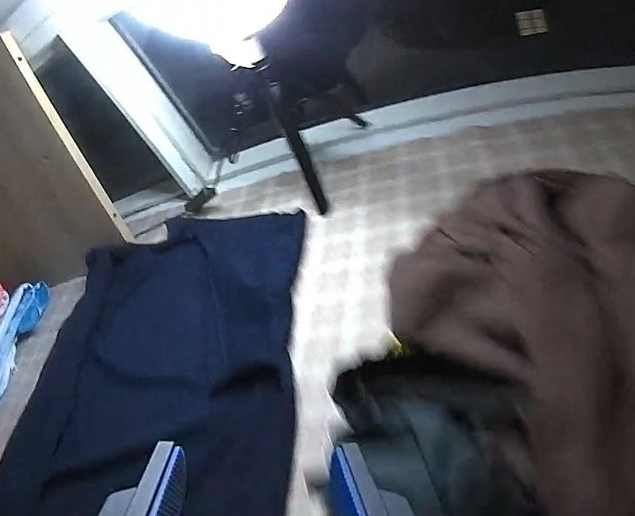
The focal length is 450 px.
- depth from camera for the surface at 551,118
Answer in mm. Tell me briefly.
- Roughly 469 millimeters from the viewpoint.
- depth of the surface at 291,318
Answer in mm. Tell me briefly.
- Around 409 millimeters.
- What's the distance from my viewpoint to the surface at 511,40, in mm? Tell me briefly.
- Close to 538 millimeters.
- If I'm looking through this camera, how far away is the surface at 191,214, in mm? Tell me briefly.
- Looks like 642 millimeters.
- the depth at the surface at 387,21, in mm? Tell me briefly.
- 536 millimeters from the camera.
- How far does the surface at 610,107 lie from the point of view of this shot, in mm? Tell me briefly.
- 441 millimeters, roughly.
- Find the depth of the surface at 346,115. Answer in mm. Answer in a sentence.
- The surface at 346,115 sits about 619 millimeters away.
